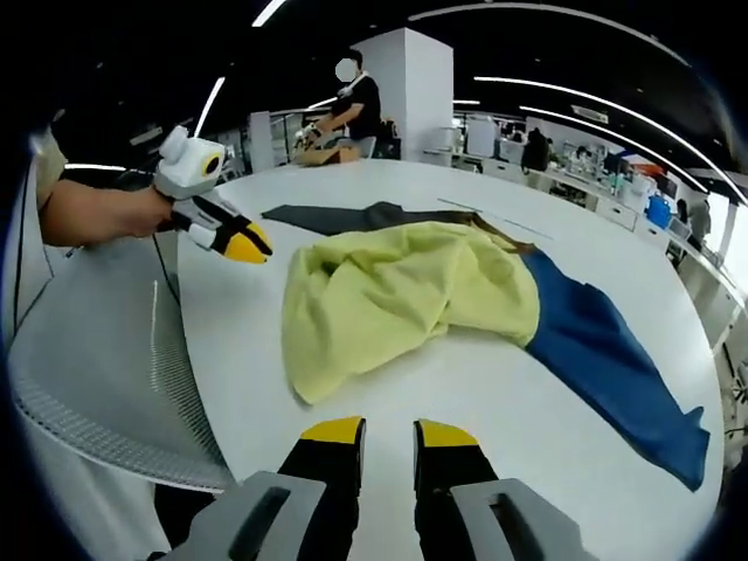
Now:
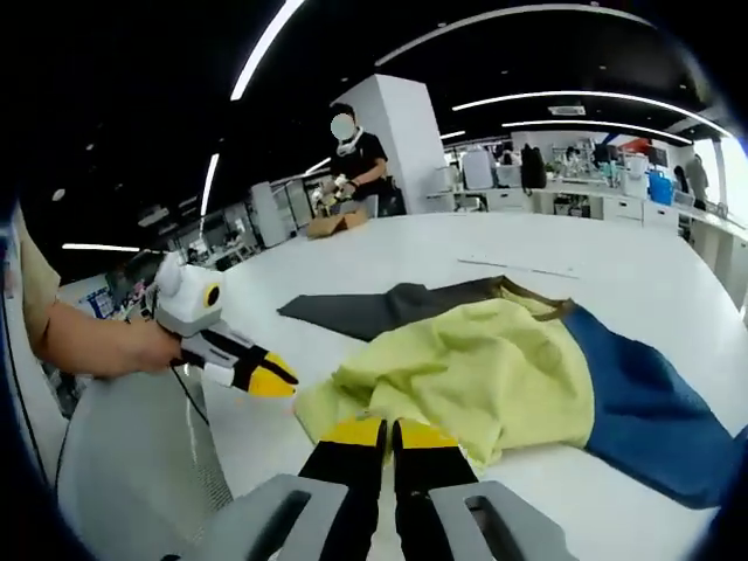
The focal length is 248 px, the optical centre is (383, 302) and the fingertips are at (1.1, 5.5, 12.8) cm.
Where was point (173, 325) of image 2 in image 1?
[169, 189]
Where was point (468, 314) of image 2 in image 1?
[435, 228]
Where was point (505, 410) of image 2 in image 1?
[453, 290]
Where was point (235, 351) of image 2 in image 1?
[221, 217]
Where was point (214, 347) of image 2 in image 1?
[202, 212]
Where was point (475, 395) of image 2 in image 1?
[428, 275]
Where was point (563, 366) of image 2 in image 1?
[513, 279]
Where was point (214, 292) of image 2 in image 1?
[213, 162]
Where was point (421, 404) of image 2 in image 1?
[379, 281]
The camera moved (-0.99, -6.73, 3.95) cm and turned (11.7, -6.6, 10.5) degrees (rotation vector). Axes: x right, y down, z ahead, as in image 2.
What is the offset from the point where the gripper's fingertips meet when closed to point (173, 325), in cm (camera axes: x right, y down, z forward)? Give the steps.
In image 1: (169, 189)
Lens distortion: too large to triangulate
Depth by eye ~ 18.4 cm
Right of the camera ~ -21.4 cm
Down from the camera ~ 2.3 cm
From the fingertips = (right, down, depth) - fingertips = (-21.4, 2.3, 18.4) - (1.1, 5.5, 12.8) = (-22.5, -3.2, 5.6) cm
Would closing now pinch that exact spot? no
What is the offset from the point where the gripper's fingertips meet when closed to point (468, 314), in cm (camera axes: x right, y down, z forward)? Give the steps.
In image 1: (435, 228)
Lens distortion: too large to triangulate
Depth by eye ~ 30.1 cm
Right of the camera ~ 10.7 cm
Down from the camera ~ 1.6 cm
From the fingertips = (right, down, depth) - fingertips = (10.7, 1.6, 30.1) - (1.1, 5.5, 12.8) = (9.6, -3.9, 17.3) cm
Would closing now pinch that exact spot? no
